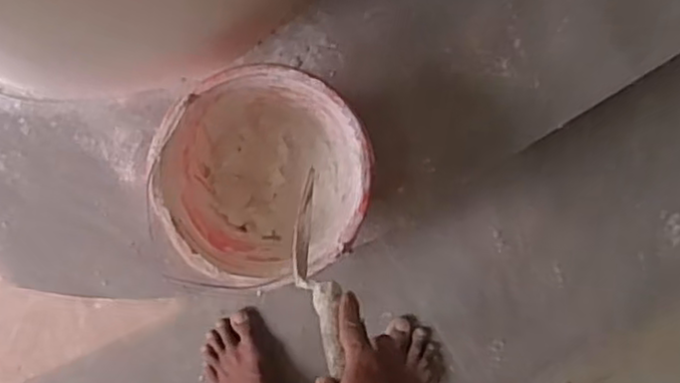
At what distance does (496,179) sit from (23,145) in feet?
2.204

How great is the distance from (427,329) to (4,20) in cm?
77.9

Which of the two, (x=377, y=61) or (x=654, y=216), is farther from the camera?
(x=654, y=216)

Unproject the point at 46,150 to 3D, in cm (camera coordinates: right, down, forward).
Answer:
(-38.3, -5.3, 93.4)

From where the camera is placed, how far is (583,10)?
93.5 cm

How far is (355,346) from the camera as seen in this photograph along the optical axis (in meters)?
0.551

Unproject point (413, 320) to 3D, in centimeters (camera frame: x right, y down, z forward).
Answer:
(11.7, 20.5, 113.7)

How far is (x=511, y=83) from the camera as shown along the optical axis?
0.932 m

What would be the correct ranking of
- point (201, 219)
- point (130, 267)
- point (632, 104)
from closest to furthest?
point (201, 219)
point (130, 267)
point (632, 104)

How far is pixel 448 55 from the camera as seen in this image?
94.1 cm

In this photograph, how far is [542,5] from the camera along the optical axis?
928mm

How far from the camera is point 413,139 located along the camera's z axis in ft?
3.168

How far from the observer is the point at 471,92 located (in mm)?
942

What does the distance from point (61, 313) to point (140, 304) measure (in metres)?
0.125

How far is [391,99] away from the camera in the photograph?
957 millimetres

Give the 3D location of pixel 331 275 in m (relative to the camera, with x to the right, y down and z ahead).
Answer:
(-0.013, 0.130, 1.113)

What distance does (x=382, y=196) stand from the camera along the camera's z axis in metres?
0.978

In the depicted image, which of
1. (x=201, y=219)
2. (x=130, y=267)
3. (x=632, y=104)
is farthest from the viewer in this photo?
(x=632, y=104)

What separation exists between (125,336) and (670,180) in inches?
35.27

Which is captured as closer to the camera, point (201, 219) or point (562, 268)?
point (201, 219)

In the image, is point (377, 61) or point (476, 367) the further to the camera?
point (476, 367)

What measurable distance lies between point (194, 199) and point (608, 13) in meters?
0.585

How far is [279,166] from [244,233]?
0.097 m
